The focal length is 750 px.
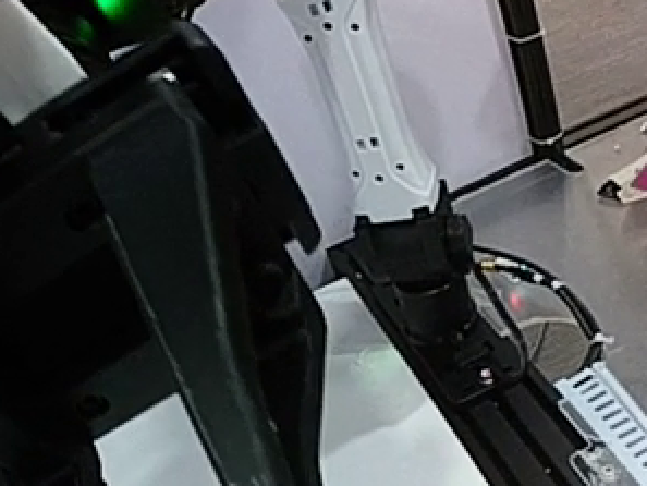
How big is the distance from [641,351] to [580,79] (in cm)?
247.5

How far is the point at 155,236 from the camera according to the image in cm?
11.7

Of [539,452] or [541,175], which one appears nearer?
[539,452]

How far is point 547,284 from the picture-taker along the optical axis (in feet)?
2.09

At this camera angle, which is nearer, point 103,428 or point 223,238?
point 223,238

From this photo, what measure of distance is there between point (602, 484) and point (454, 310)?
20.2cm

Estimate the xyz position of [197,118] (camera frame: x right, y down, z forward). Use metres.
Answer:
(-0.021, -0.021, 0.126)

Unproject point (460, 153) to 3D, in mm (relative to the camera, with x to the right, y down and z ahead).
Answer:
(160, -104, 861)

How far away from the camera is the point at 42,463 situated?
143 millimetres

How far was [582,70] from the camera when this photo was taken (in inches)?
112.61

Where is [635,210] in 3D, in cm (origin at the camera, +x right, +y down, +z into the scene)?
(32.2, -3.9, 73.0)

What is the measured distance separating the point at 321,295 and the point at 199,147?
2.185 feet

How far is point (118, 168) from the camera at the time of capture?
12.3 centimetres

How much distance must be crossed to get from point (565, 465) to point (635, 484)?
5.5 centimetres

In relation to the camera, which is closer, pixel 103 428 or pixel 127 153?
pixel 127 153

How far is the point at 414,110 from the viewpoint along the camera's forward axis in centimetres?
82.2

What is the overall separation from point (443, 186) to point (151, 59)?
1.524ft

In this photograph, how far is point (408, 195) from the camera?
55.1 cm

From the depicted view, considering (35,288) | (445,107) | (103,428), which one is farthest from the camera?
(445,107)

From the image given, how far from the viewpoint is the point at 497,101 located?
2.776ft

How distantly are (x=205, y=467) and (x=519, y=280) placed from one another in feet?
1.10

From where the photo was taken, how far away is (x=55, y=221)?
134 millimetres

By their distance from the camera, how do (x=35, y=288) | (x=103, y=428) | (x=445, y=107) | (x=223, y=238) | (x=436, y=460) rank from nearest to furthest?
(x=223, y=238) < (x=35, y=288) < (x=103, y=428) < (x=436, y=460) < (x=445, y=107)
